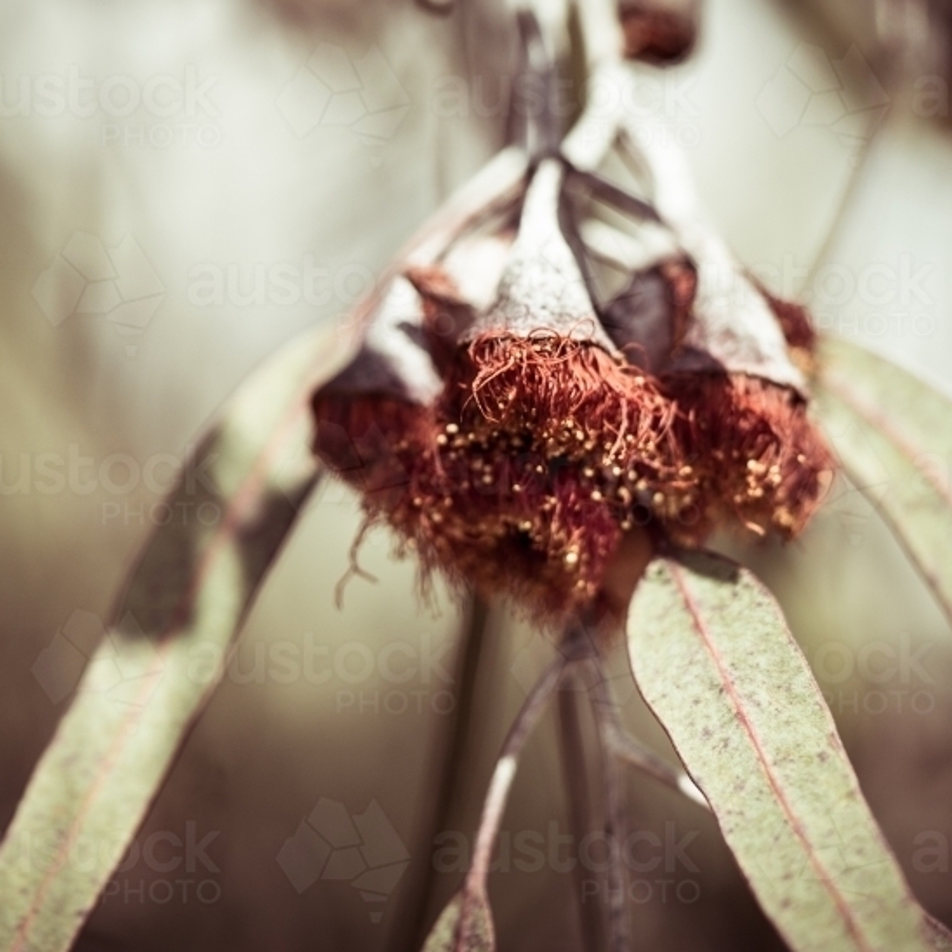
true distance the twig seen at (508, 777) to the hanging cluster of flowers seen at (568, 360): 37 millimeters.
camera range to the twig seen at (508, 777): 114 millimeters.
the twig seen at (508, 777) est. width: 2 millimeters.
